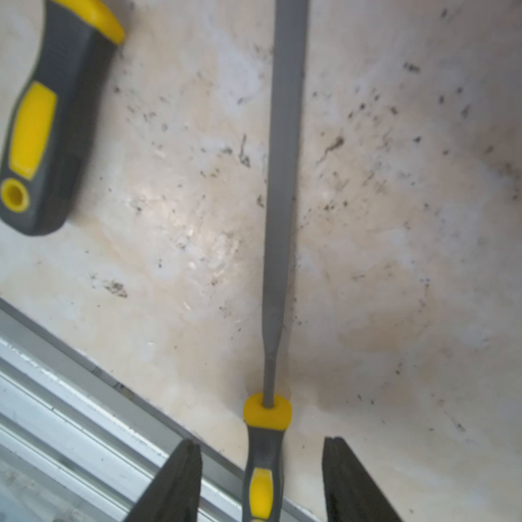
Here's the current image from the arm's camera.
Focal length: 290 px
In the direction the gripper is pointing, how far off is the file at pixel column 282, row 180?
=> roughly 0.018 m
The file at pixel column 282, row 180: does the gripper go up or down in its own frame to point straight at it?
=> up
